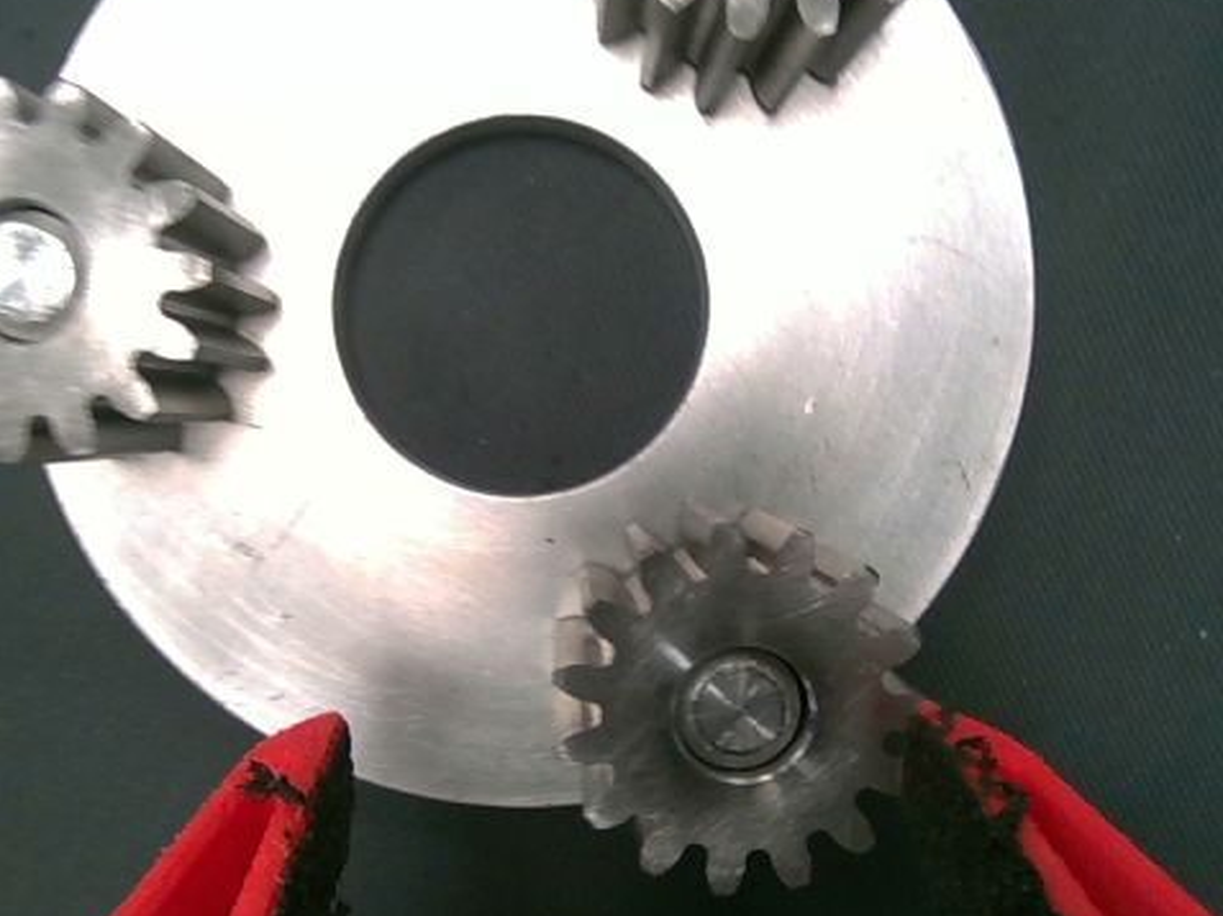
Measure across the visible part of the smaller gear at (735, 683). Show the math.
Actual size ≈ 3.9 cm
Endpoints: (727, 892), (742, 520)
Size in the image = √((742 − 727)² + (892 − 520)²) = 372 px
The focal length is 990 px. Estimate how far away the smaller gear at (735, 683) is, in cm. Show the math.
Depth = focal length × actual size ÷ size in the image = 990 × 3.9 ÷ 372 = 10.4 cm
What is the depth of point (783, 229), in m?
0.129
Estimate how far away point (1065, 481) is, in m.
0.138
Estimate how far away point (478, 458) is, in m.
0.136
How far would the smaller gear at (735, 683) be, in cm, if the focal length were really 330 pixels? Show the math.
Depth = focal length × actual size ÷ size in the image = 330 × 3.9 ÷ 372 = 3.5 cm
